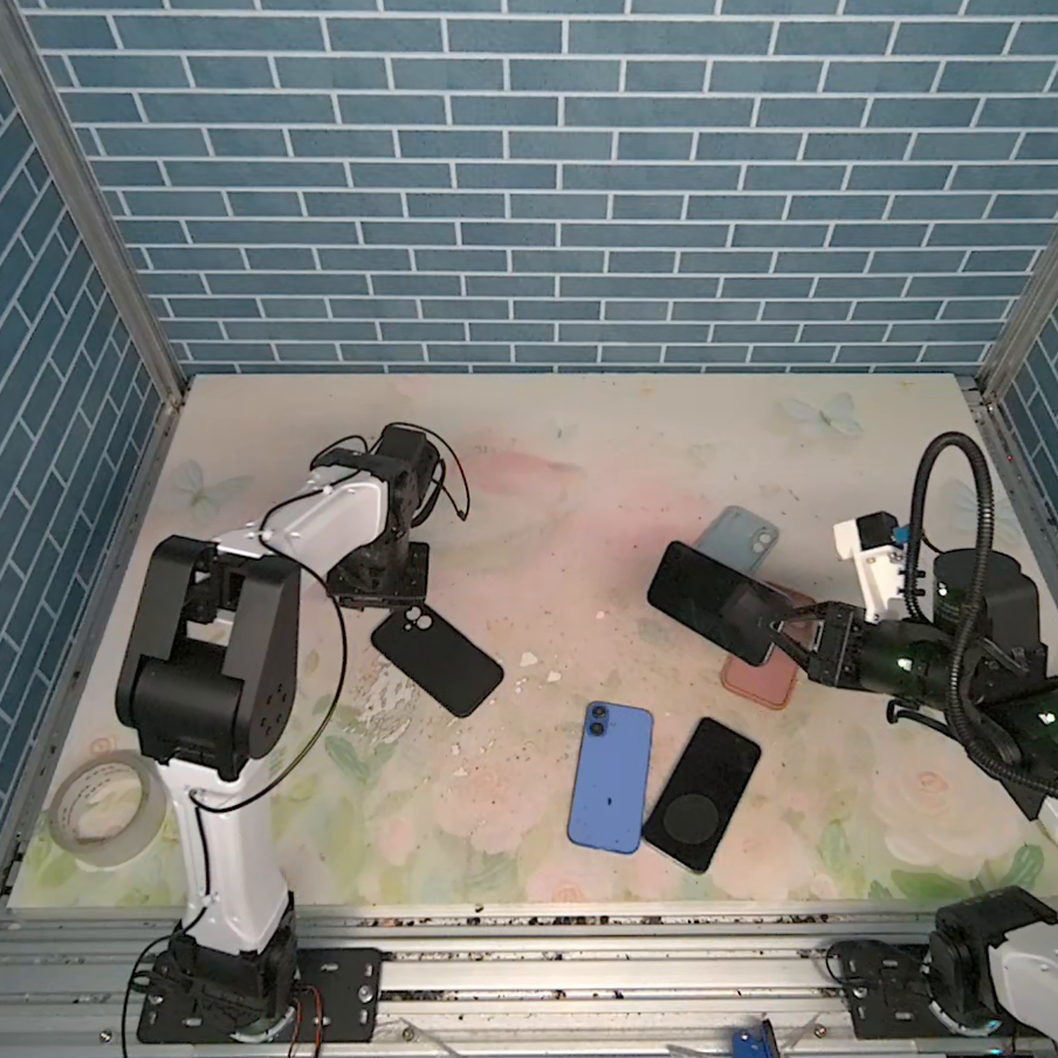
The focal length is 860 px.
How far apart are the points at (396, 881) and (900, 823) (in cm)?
49.6
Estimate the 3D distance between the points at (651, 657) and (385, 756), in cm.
30.7
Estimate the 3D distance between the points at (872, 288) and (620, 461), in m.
0.407
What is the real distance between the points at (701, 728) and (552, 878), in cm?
21.6
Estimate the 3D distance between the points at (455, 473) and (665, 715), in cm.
34.4
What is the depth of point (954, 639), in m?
0.599
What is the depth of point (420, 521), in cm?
89.1
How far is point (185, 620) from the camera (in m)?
0.573
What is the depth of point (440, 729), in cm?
91.3
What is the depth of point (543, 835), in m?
0.845
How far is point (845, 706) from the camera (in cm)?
93.6
